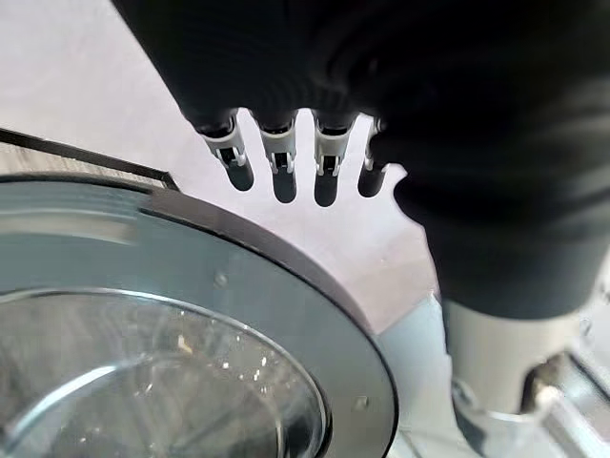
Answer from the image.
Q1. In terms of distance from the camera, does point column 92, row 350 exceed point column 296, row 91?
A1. Yes

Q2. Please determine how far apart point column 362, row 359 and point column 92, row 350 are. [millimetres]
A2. ~145 millimetres

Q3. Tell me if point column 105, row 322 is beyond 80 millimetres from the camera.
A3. Yes

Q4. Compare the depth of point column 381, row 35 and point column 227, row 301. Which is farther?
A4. Point column 227, row 301 is farther.

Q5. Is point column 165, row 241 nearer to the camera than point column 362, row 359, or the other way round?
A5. It looks like point column 165, row 241 is nearer.

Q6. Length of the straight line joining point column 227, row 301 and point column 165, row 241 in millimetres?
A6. Around 39 millimetres.

